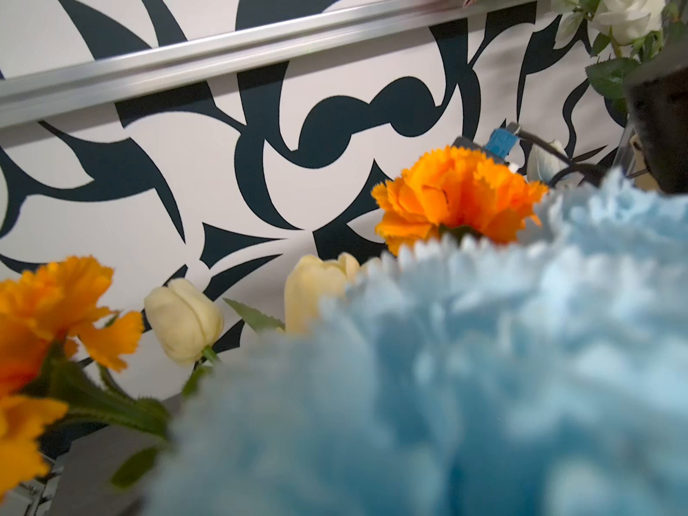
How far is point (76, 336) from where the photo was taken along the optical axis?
9.5cm

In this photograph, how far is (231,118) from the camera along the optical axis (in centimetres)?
32.1

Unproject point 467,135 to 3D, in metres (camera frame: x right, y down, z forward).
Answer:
(0.201, -0.187, 0.468)

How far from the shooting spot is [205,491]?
0.056 m

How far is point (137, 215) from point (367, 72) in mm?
321

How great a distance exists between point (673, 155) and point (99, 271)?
23.5 centimetres

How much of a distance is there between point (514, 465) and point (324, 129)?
0.378m

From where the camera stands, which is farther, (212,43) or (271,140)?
(271,140)

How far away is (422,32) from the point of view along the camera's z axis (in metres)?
0.362

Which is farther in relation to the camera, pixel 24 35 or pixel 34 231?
pixel 34 231

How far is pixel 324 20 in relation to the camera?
285 millimetres

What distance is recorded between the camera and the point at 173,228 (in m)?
0.352

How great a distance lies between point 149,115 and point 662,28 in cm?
51.5

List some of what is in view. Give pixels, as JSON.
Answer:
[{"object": "pale-blue carnations", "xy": [455, 380]}]

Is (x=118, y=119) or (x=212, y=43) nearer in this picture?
(x=212, y=43)

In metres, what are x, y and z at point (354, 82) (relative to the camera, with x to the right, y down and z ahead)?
(0.014, -0.208, 0.358)

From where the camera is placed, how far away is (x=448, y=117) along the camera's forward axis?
17.23 inches

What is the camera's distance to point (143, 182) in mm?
316
